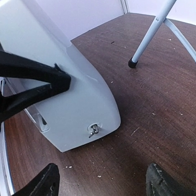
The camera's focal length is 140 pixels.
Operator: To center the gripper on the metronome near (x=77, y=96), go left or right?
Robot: left
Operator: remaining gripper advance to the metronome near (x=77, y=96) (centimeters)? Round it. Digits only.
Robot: 7
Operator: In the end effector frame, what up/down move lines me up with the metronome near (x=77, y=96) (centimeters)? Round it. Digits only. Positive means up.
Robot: 3
